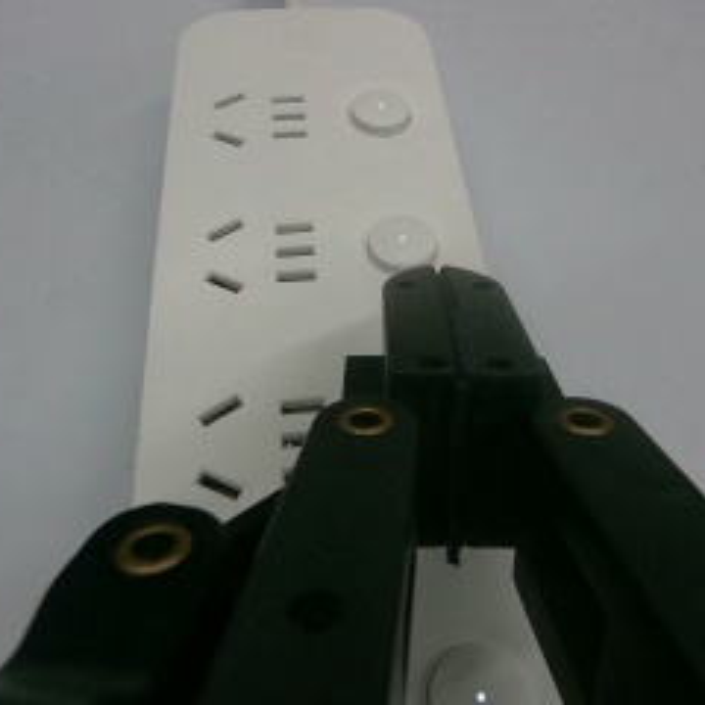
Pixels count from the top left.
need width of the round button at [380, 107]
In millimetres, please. 14 millimetres, roughly.
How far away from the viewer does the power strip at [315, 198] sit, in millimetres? It's 139 millimetres away.
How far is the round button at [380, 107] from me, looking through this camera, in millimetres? Around 153 millimetres.
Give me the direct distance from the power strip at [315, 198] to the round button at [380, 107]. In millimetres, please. Roughly 32 millimetres in a straight line.
